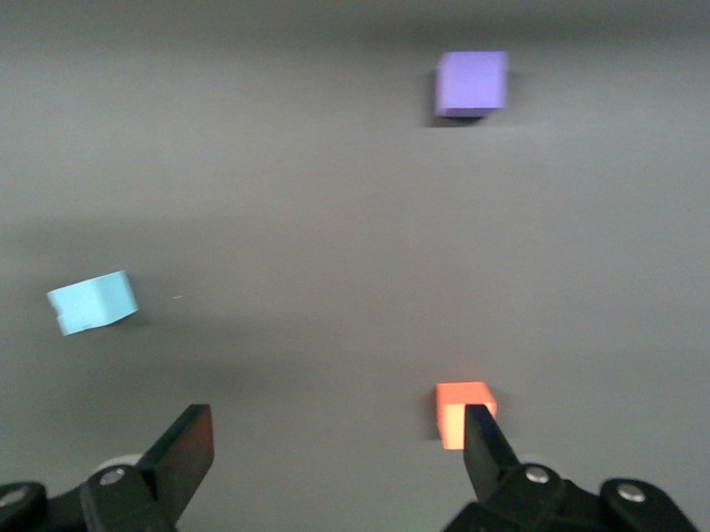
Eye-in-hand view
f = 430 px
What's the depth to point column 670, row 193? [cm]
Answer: 53.6 centimetres
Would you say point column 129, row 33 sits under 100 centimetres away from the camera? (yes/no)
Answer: yes
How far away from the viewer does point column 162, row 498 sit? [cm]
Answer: 11.8 centimetres
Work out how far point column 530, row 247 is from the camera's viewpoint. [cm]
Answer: 55.5 centimetres
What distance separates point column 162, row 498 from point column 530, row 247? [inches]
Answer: 20.7 inches
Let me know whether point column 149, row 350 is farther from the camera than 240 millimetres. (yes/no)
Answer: yes
